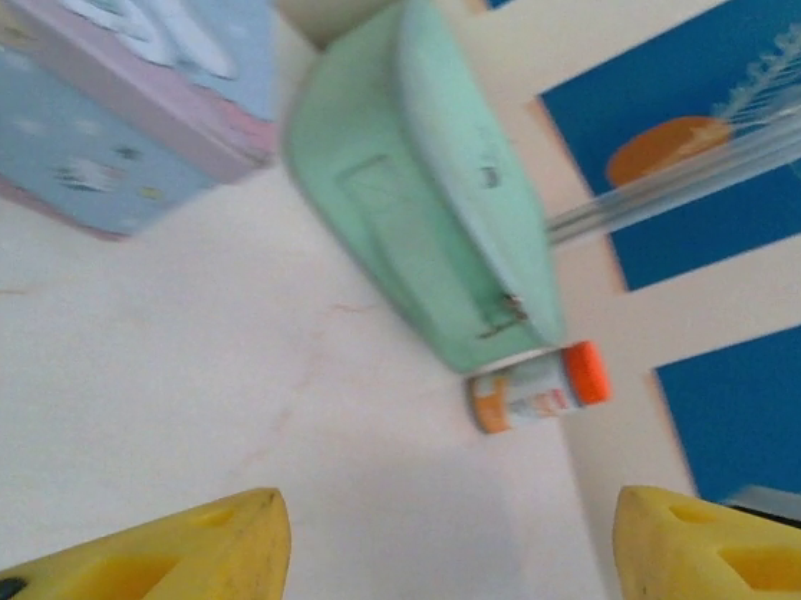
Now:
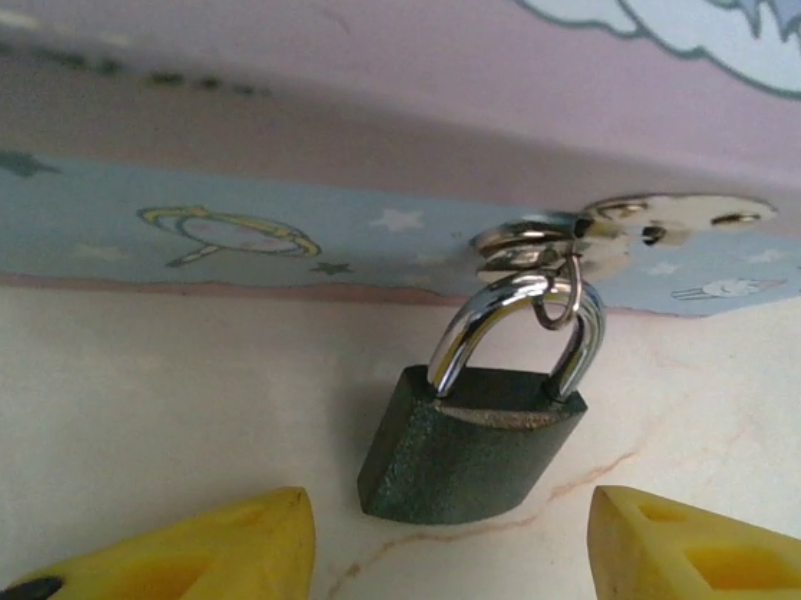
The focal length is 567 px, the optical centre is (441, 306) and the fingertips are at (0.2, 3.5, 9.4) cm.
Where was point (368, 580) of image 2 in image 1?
out of view
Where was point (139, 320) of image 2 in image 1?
out of view
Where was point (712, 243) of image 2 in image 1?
[36, 87]
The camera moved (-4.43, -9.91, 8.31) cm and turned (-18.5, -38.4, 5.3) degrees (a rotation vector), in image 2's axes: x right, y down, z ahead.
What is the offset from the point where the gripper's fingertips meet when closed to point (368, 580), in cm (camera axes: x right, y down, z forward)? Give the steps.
Same point in image 1: out of view, so can't triangulate
Depth ~ 10.0 cm
Right of the camera = (x - centre x) * depth / focal length = (368 - 441) * 10.0 / 567 = -1.3 cm
Down from the camera = (y - centre y) * depth / focal length = (580 - 306) * 10.0 / 567 = 4.8 cm
From the fingertips = (right, down, depth) - fingertips = (-1.3, 4.8, 10.0) - (0.2, 3.5, 9.4) = (-1.5, 1.3, 0.6) cm
Between the fingers? maybe
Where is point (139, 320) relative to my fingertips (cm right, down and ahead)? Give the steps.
Same point in image 1: out of view, so can't triangulate
Depth ~ 9.2 cm
Right of the camera = (x - centre x) * depth / focal length = (139 - 441) * 9.2 / 567 = -4.9 cm
Down from the camera = (y - centre y) * depth / focal length = (320 - 306) * 9.2 / 567 = 0.2 cm
From the fingertips = (right, down, depth) - fingertips = (-4.9, 0.2, 9.2) - (0.2, 3.5, 9.4) = (-5.1, -3.3, -0.2) cm
Between the fingers? no
